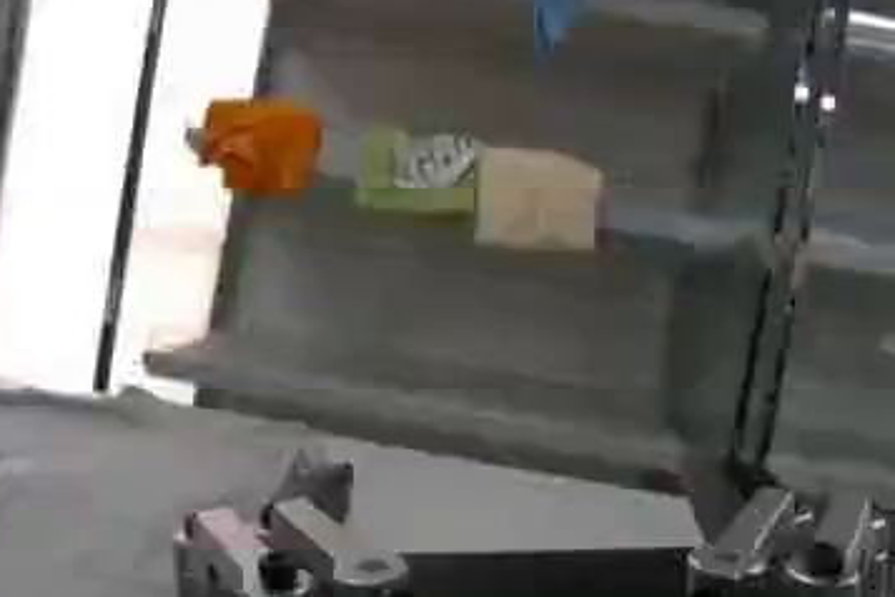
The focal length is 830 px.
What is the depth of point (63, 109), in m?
1.878
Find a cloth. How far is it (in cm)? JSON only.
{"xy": [540, 186], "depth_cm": 129.8}
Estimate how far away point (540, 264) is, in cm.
167.5
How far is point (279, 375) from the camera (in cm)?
131.3
